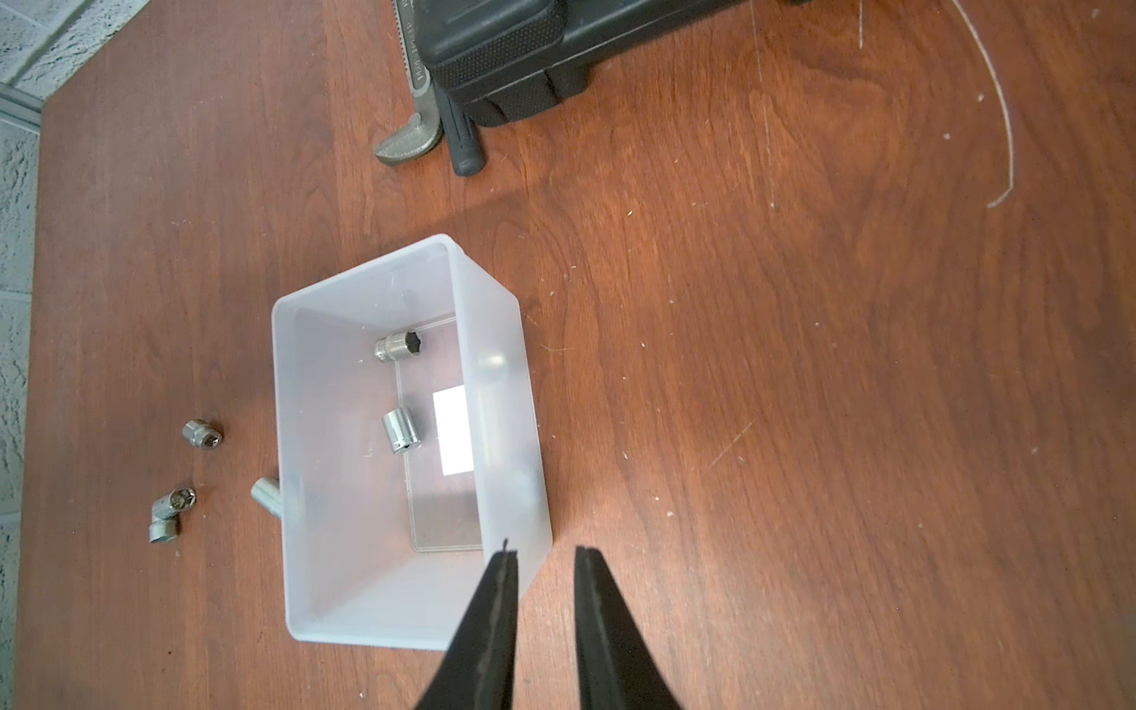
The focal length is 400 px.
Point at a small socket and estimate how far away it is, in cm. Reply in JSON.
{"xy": [400, 346], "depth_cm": 23.3}
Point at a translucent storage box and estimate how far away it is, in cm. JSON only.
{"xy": [396, 528], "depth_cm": 23.2}
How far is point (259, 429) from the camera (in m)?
0.306
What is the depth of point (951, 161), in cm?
16.3
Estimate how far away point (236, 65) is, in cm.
36.7
